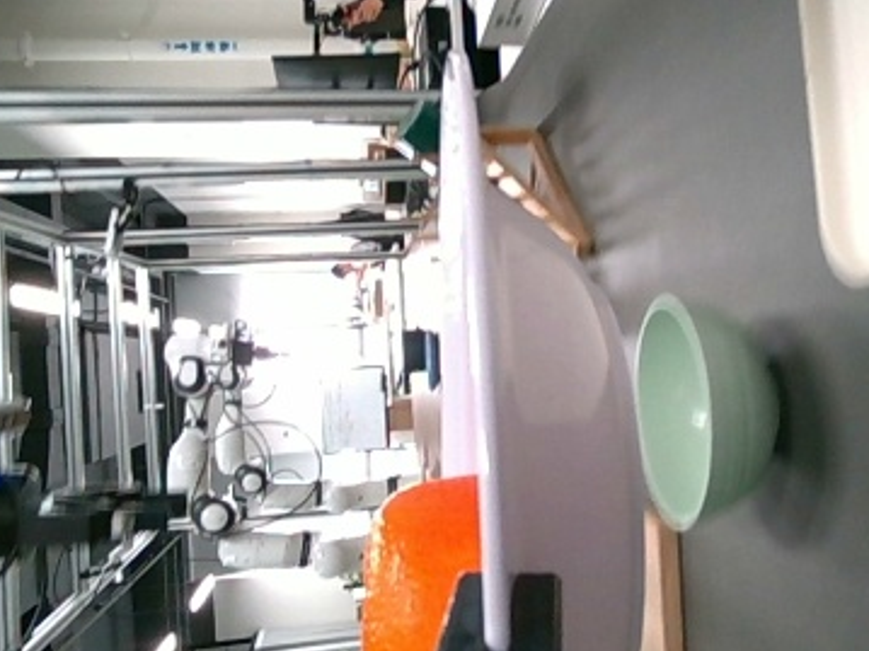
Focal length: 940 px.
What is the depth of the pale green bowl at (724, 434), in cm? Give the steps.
Physical span ≈ 11.7 cm
Opposite edges: (706, 308), (706, 516)
Span in pixels = 516 − 308 = 208 px
Depth = focal length × physical span ÷ span in pixels = 940 × 11.7 ÷ 208 = 52.9 cm
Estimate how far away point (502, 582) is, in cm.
14.7
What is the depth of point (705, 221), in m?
0.633
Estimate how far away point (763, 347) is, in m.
0.549
